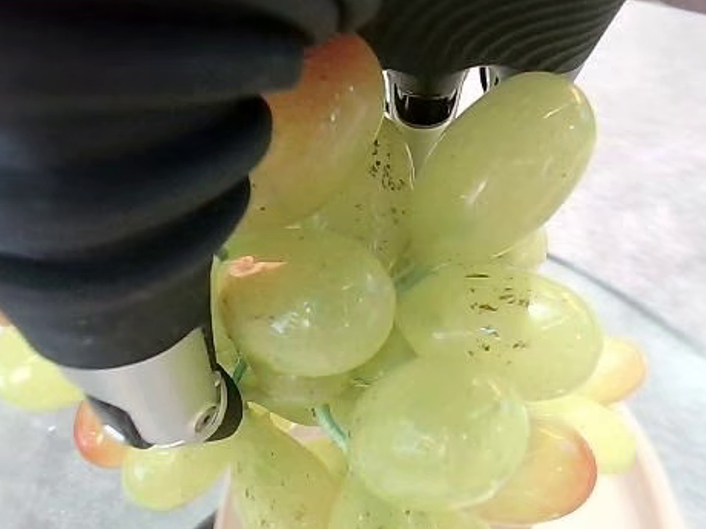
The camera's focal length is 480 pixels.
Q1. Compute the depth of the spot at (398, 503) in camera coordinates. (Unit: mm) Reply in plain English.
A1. The spot at (398, 503) is at a depth of 85 millimeters.

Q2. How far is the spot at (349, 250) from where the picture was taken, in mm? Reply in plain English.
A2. Seen from the camera, the spot at (349, 250) lies at a depth of 90 millimeters.

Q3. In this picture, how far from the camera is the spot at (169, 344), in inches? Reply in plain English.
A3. The distance from the camera to the spot at (169, 344) is 2.9 inches.

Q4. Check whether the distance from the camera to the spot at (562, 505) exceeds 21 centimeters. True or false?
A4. False.

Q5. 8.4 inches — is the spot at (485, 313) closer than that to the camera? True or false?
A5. True.

